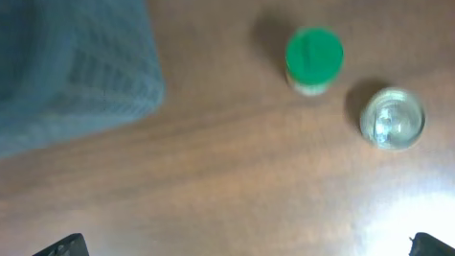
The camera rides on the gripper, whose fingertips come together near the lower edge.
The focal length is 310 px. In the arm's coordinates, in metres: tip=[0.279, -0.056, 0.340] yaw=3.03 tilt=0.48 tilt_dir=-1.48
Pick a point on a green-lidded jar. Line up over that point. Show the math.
Green-lidded jar: pixel (314, 50)
Going straight down, the gripper lands at: (277, 169)
Gap right in the picture ≈ 0.044 m
Gap up in the picture ≈ 0.145 m
Picture right, in the arm's axes = (cos(yaw), sin(yaw)) = (cos(3.03), sin(3.03)) = (-0.994, 0.111)
Picture up, in the arm's axes = (-sin(yaw), cos(yaw)) = (-0.111, -0.994)
Move = gap right × picture right + gap up × picture up = 0.044 × (-0.994, 0.111) + 0.145 × (-0.111, -0.994) = (-0.060, -0.139) m
Target = tip + move = (0.279, -0.056) + (-0.060, -0.139) = (0.219, -0.195) m
Length of the move = √((-0.060)² + (-0.139)²) = 0.151 m
Lined up before the move (within 0.02 m)? 0.151 ≥ 0.02, so no
